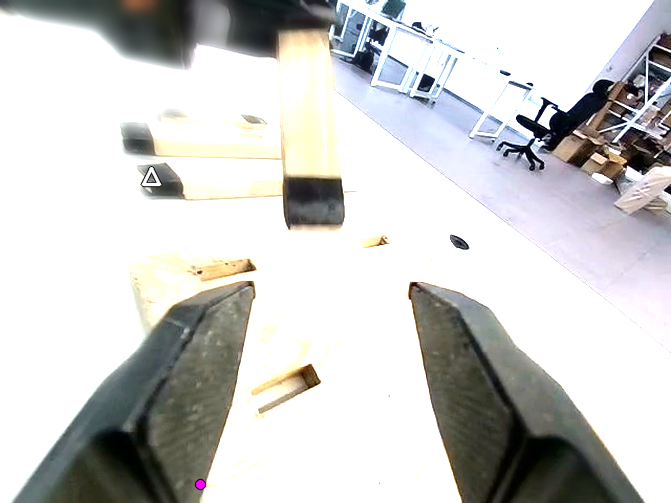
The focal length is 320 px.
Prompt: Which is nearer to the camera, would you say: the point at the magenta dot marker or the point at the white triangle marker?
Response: the point at the magenta dot marker

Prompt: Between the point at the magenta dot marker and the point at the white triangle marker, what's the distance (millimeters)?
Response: 249 mm

